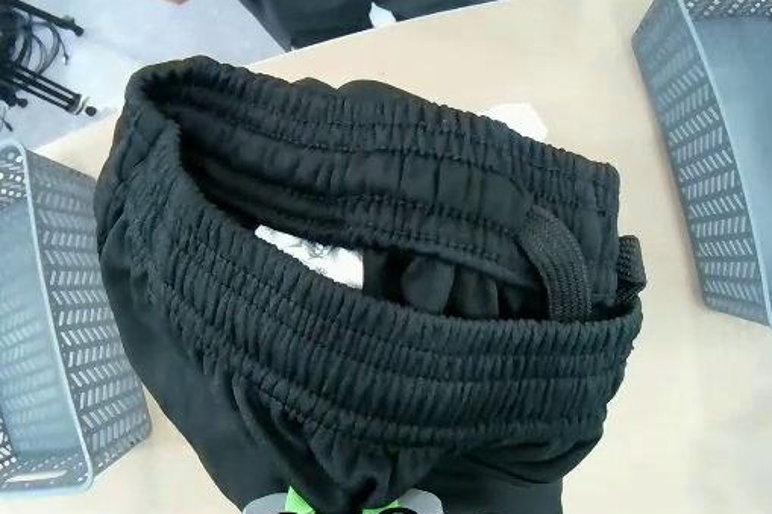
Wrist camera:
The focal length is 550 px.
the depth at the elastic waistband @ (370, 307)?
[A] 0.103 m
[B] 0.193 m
A

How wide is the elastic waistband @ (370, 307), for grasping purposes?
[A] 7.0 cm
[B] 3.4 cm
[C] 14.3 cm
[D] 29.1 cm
A

